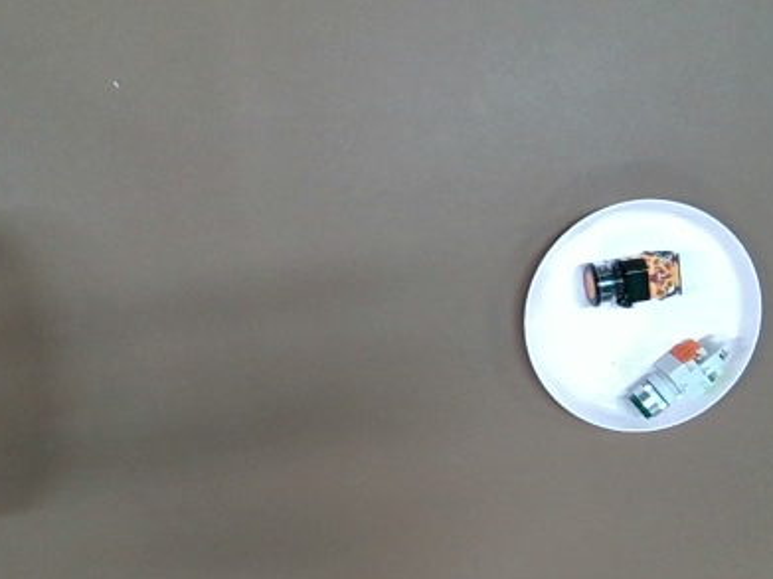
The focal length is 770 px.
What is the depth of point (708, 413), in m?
0.63
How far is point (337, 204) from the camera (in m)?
0.60
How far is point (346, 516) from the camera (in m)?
0.66
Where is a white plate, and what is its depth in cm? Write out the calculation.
Position in the image: (588, 350)
Opposite edges: (557, 401), (729, 229)
Size in pixels = √((729 − 557)² + (401 − 229)²) = 243 px
Real size ≈ 18.6 cm
Depth = focal length × real size / size in pixels = 770 × 18.6 / 243 = 58.9 cm
